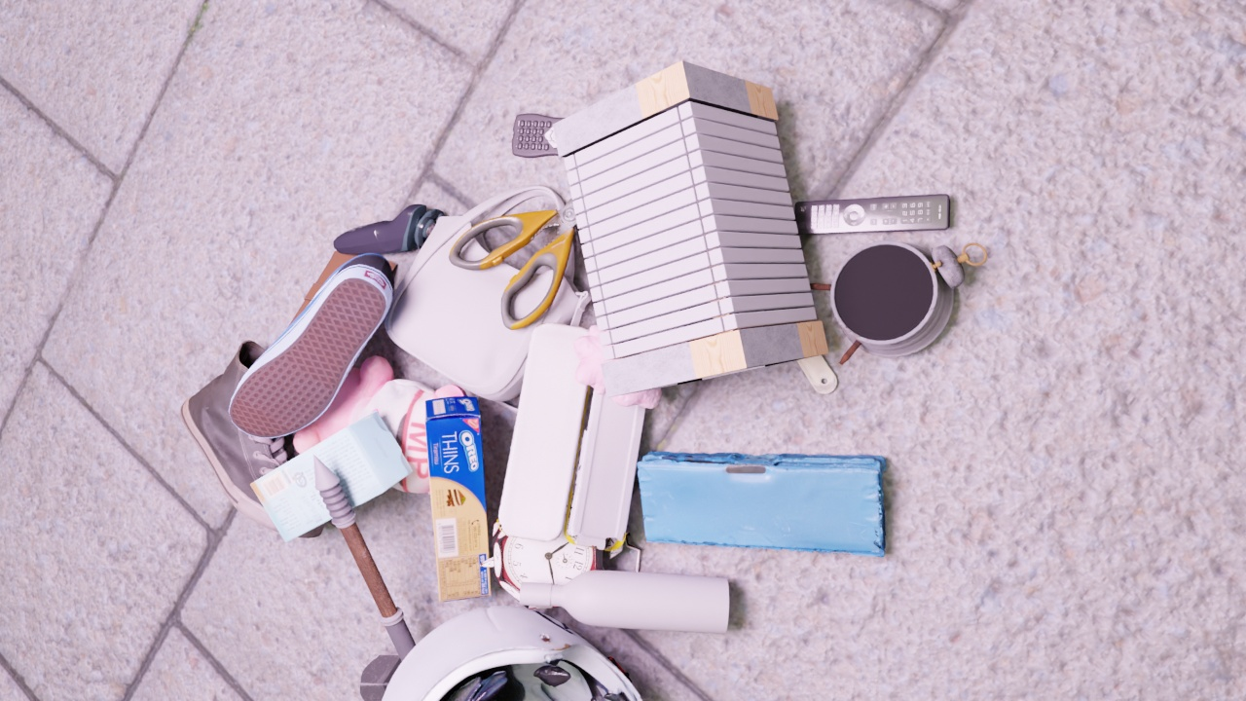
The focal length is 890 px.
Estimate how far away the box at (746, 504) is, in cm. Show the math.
Opposite edges: (641, 502), (883, 505)
Physical size ≈ 22.8 cm
Apparent size = √((883 - 641)² + (505 - 502)²) = 242 px
Depth = focal length × physical size / apparent size = 890 × 22.8 / 242 = 83.9 cm
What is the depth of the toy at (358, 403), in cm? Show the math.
Opposite edges: (292, 436), (428, 485)
Physical size ≈ 15.7 cm
Apparent size = √((428 - 292)² + (485 - 436)²) = 145 px
Depth = focal length × physical size / apparent size = 890 × 15.7 / 145 = 96.4 cm
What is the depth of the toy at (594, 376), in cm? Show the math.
Opposite edges: (581, 337), (652, 409)
Physical size ≈ 9.5 cm
Apparent size = √((652 - 581)² + (409 - 337)²) = 101 px
Depth = focal length × physical size / apparent size = 890 × 9.5 / 101 = 83.7 cm
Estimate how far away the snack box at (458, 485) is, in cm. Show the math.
Opposite edges: (450, 397), (466, 598)
Physical size ≈ 20.5 cm
Apparent size = √((466 - 450)² + (598 - 397)²) = 202 px
Depth = focal length × physical size / apparent size = 890 × 20.5 / 202 = 90.3 cm
